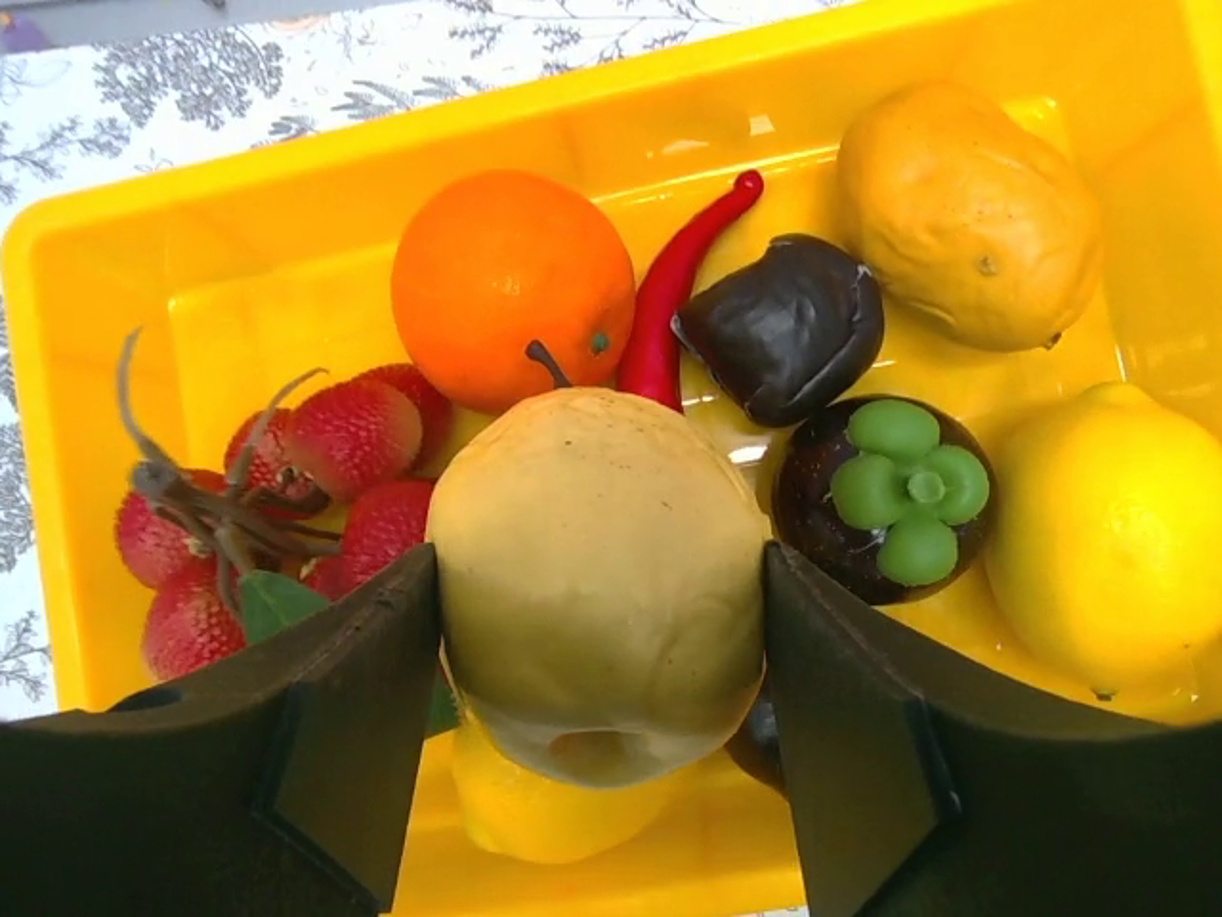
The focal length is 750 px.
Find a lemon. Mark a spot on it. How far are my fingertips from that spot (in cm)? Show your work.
Where the fingertips would meet: at (604, 563), depth ~ 14.9 cm
Lemon: at (1108, 526), depth ~ 20.1 cm
Forward = object depth - fingertip depth = 20.1 - 14.9 = 5.2 cm
Right of the fingertips ~ 13.6 cm
Down from the fingertips ~ -0.3 cm
Total distance = sqrt(forward**2 + right**2 + down**2) = sqrt(5.2**2 + 13.6**2 + (-0.3)**2) = 14.6 cm
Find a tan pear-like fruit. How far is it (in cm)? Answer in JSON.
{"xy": [596, 574], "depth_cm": 12.1}
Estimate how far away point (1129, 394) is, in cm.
21.9
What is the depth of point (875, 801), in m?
0.084
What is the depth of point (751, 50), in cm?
21.8
